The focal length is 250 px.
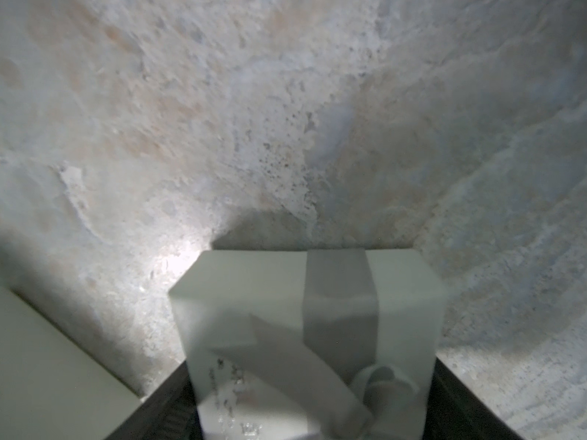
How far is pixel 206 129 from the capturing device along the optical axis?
0.080 m

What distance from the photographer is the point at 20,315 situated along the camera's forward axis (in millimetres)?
104

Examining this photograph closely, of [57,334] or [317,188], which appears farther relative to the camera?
[57,334]

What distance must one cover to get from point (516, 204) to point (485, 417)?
2.34 inches

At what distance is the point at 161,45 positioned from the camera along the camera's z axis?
7.4 centimetres

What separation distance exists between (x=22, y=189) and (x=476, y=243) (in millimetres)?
160

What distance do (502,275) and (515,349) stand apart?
3.3 cm

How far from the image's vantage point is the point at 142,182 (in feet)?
0.288

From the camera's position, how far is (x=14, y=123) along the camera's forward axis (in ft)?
0.281

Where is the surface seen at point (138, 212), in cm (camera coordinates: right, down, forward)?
(-5.4, -0.3, 9.1)

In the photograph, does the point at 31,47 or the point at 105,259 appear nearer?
the point at 31,47

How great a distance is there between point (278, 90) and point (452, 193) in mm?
63

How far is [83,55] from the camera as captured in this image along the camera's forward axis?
3.04 inches

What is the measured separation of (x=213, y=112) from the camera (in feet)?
0.258

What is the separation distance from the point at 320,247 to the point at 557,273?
0.084 m

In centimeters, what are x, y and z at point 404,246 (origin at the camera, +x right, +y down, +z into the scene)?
(3.9, 0.8, 8.6)

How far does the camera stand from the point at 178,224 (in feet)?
0.299

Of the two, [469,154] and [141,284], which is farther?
[141,284]

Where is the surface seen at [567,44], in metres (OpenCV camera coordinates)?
(0.076, -0.045, 0.064)

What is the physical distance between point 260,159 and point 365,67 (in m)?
0.040

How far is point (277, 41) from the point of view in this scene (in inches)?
2.79
